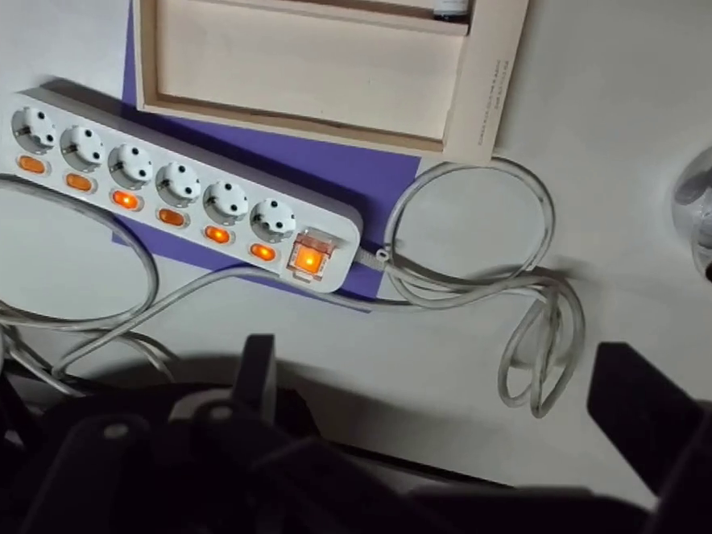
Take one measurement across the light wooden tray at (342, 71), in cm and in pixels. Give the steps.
Real size ≈ 28.8 cm
Edge pixels: (137, 81), (508, 81)
Size in the image = 508 - 137 = 371 px
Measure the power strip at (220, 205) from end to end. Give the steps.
Real size ≈ 31.0 cm
Edge pixels: (4, 121), (354, 257)
Size in the image = √((354 - 4)² + (257 - 121)²) = 375 px
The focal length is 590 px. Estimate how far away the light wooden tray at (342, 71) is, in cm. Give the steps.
Distance = focal length × real size / size in the image = 590 × 28.8 / 371 = 45.8 cm
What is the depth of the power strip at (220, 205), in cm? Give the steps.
Distance = focal length × real size / size in the image = 590 × 31.0 / 375 = 48.8 cm
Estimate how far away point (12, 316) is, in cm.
61.4
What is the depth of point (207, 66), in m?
0.48
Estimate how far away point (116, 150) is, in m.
0.50
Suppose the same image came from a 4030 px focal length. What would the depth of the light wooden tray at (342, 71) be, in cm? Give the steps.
Distance = focal length × real size / size in the image = 4030 × 28.8 / 371 = 312.8 cm
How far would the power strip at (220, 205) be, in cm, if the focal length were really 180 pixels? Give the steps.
Distance = focal length × real size / size in the image = 180 × 31.0 / 375 = 14.9 cm
